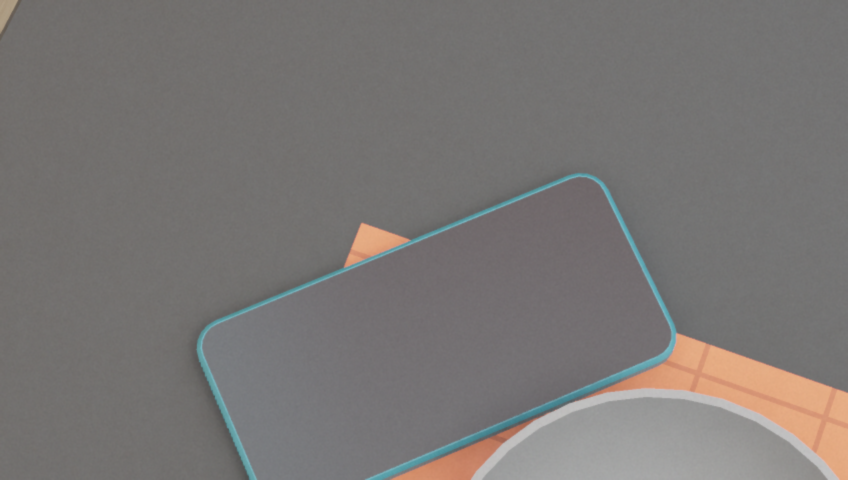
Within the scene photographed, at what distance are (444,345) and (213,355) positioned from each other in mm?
82

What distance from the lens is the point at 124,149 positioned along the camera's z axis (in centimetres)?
98.1

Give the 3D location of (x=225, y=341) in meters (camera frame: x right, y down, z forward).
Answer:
(-0.070, 0.036, 0.947)

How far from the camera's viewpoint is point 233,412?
3.079 feet

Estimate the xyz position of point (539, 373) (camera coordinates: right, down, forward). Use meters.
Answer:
(0.041, 0.047, 0.943)

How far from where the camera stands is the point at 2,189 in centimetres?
97.6

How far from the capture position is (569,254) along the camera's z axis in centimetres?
95.8

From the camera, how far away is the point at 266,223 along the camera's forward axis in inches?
38.24

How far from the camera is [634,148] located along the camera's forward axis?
98.1 cm

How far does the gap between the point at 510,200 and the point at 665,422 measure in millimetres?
110

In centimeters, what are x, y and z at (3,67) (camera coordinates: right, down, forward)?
(-15.6, -6.4, 99.2)

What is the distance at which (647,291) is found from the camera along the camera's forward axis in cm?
95.4

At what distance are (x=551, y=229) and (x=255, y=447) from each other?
132mm

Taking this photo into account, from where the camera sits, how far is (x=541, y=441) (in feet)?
2.94

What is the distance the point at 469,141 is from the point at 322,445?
0.423ft

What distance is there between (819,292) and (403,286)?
0.15 metres

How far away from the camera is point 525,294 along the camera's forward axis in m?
0.95

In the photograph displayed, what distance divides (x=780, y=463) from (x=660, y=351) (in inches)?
2.75
